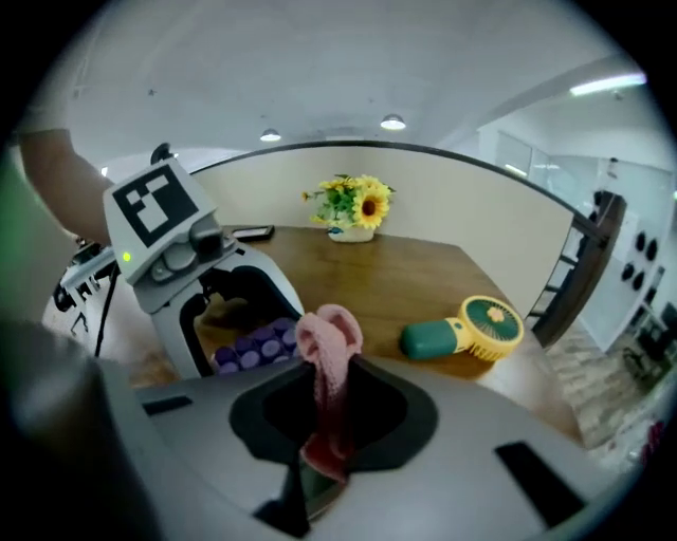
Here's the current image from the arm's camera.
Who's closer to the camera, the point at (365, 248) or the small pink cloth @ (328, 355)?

The small pink cloth @ (328, 355)

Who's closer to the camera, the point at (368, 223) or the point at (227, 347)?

The point at (227, 347)

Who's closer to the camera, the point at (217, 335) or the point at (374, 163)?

The point at (217, 335)

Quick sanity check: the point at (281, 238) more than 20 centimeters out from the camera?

Yes

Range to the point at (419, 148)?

35 centimeters

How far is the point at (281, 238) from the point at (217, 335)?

34 centimeters

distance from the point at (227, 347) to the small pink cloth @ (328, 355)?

10 centimeters

